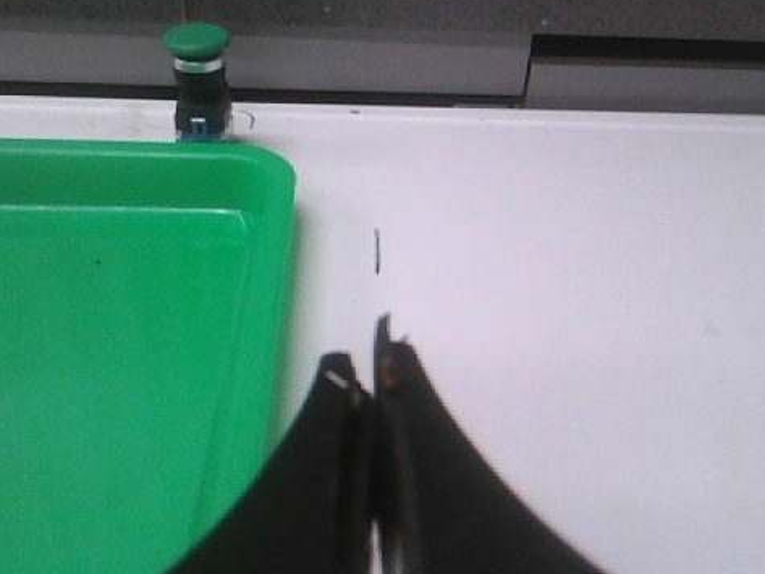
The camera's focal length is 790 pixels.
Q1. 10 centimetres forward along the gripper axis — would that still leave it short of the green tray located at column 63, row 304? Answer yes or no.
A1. yes

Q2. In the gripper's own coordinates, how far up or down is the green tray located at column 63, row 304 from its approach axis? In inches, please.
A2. Go 4.0 inches down.

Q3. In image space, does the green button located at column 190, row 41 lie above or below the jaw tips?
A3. The green button located at column 190, row 41 appears above the jaw tips in the picture.

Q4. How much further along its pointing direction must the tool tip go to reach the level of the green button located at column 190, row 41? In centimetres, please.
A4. Roughly 34.2 centimetres ahead of the tips.

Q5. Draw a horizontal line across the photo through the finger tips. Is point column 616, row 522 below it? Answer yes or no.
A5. Yes.

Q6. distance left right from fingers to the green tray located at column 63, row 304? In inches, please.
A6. Just about 5.3 inches to the left.

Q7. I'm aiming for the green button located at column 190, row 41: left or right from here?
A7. Left, judging by the image.

